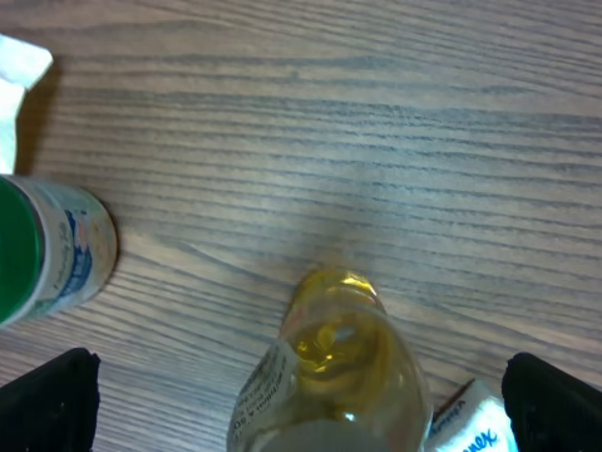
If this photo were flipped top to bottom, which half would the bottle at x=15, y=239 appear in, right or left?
left
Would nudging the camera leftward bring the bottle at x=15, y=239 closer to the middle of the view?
yes
